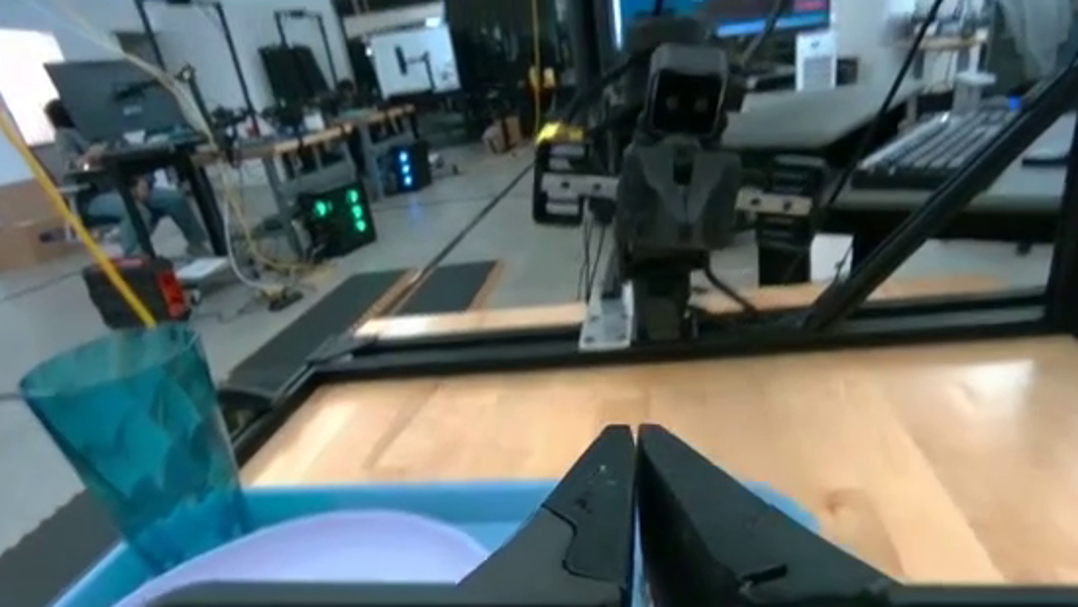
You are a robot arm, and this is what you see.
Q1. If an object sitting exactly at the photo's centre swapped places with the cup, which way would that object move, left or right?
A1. left

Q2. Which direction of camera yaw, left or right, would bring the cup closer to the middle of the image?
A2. left

